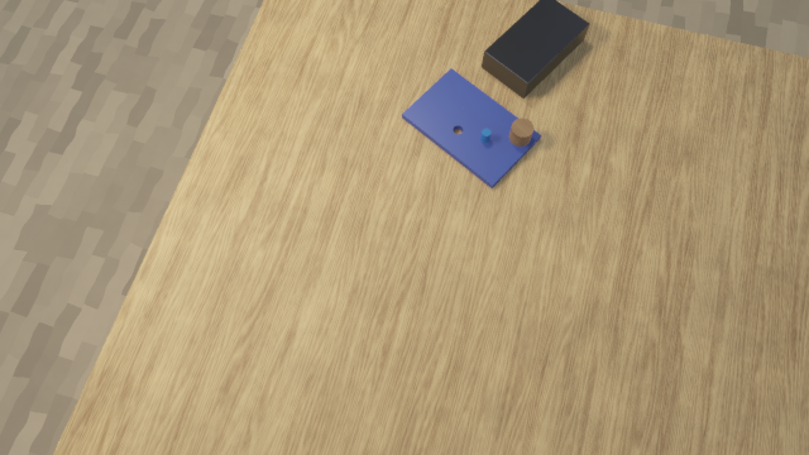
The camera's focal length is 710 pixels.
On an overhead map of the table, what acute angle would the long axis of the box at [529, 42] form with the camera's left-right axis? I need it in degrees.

47

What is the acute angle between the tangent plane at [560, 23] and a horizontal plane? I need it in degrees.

0

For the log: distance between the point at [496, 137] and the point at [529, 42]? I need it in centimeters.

16.8

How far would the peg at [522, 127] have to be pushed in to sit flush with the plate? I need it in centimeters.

2.8

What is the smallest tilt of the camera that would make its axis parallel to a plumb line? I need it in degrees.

23

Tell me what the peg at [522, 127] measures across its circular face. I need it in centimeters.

3.4

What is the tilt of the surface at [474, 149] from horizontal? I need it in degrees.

0

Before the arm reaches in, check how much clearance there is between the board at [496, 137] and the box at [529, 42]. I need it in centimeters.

3.9

